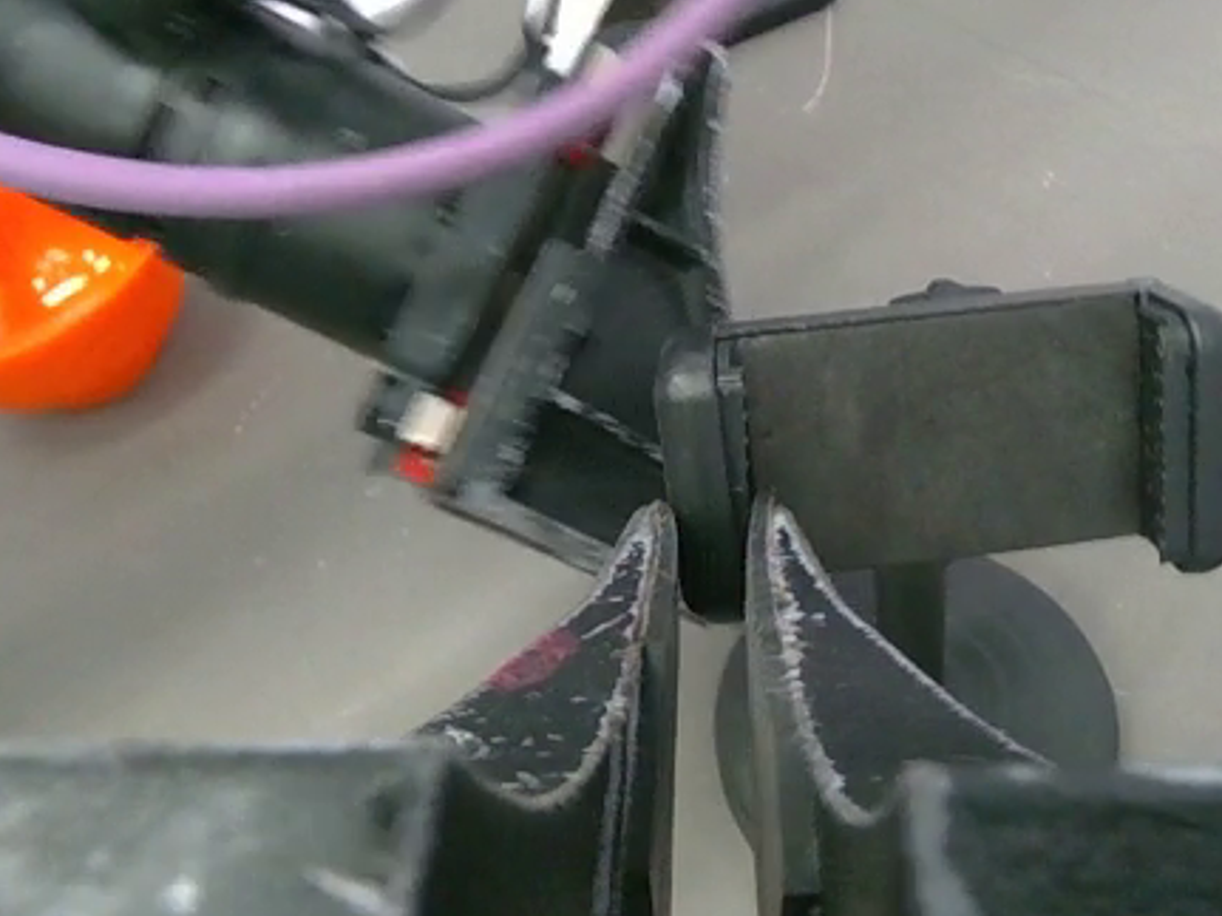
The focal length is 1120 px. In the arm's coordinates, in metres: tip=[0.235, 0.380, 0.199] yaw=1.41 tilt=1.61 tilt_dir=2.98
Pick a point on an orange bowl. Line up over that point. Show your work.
Orange bowl: pixel (1, 290)
Where the gripper would land: (723, 534)
Gap right in the image ≈ -0.304 m
Gap up in the image ≈ 0.234 m
Image right, in the arm's axes = (cos(yaw), sin(yaw)) = (cos(1.41), sin(1.41)) = (0.160, 0.987)
Image up, in the arm's axes = (-sin(yaw), cos(yaw)) = (-0.987, 0.160)
Move = gap right × image right + gap up × image up = -0.304 × (0.160, 0.987) + 0.234 × (-0.987, 0.160) = (-0.280, -0.263) m
Goal = tip + move = (0.235, 0.380) + (-0.280, -0.263) = (-0.045, 0.117) m
Distance to move = √((-0.280)² + (-0.263)²) = 0.384 m
Lined up to begin with (within 0.02 m)? 0.384 ≥ 0.02, so no
